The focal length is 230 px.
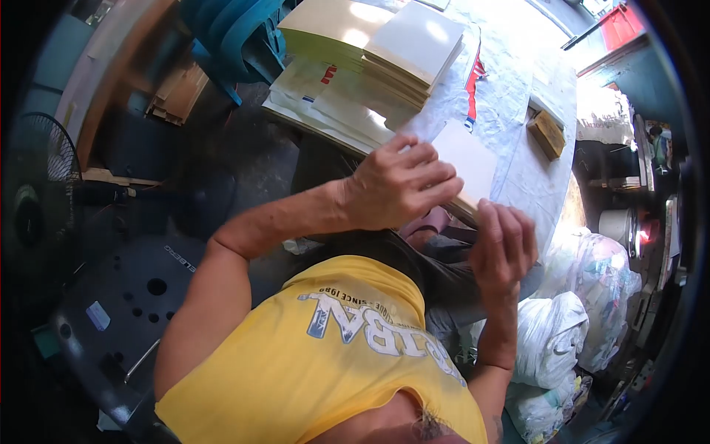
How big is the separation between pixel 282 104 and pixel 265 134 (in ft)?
2.941

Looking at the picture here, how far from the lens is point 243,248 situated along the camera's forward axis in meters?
0.298

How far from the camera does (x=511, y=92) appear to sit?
1.000 feet

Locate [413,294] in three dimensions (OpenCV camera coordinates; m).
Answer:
(0.128, 0.154, 0.409)

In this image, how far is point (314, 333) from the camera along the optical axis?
0.207 metres

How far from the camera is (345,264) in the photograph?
16.57 inches

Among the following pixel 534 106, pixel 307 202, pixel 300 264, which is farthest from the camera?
pixel 300 264

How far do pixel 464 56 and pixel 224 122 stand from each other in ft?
4.162

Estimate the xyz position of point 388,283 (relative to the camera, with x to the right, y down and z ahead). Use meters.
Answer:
(0.075, 0.123, 0.393)

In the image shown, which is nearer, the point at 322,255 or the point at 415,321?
the point at 415,321

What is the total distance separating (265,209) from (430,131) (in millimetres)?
272

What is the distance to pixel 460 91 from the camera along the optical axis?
1.033ft

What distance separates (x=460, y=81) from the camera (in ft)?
1.030

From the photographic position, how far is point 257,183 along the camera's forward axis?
112.0cm

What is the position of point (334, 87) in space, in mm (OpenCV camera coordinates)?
(-20, -202, 319)

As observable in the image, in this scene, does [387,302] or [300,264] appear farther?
[300,264]

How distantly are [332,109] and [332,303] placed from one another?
10.85 inches

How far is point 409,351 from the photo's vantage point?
22.0 centimetres

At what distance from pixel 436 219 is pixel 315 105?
59.6cm

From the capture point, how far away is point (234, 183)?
1.110 meters

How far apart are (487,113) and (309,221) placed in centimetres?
34.8

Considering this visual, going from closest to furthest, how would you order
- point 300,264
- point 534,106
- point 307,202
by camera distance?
point 307,202, point 534,106, point 300,264
